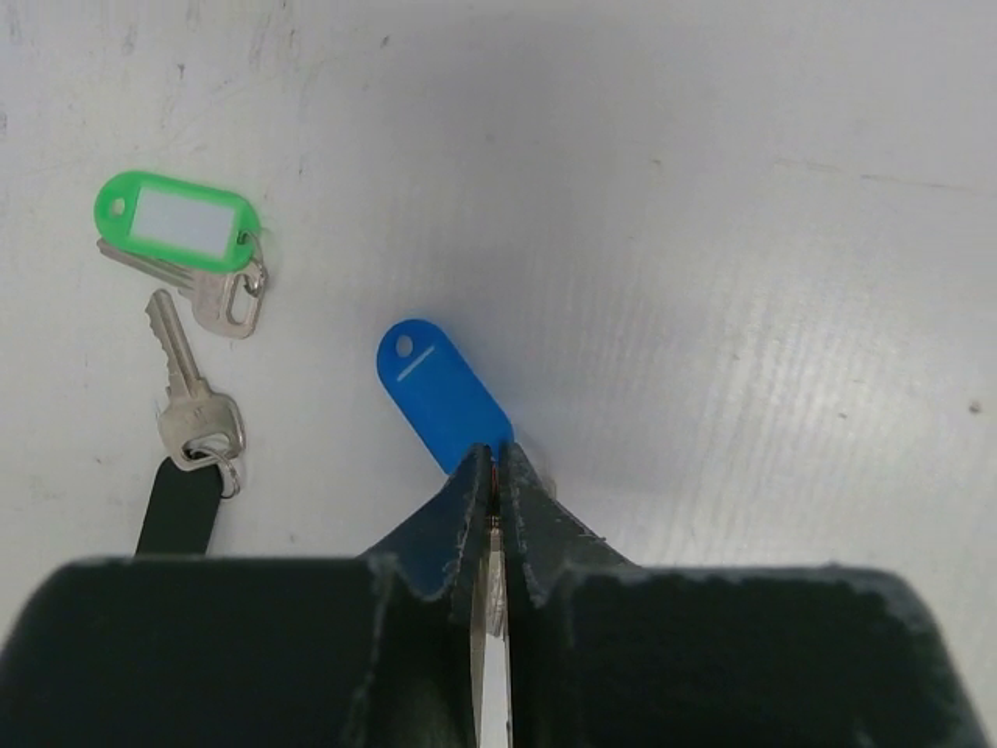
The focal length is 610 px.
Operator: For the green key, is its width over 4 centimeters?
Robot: No
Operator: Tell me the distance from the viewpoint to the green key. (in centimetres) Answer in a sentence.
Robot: It's about 16.7 centimeters away.
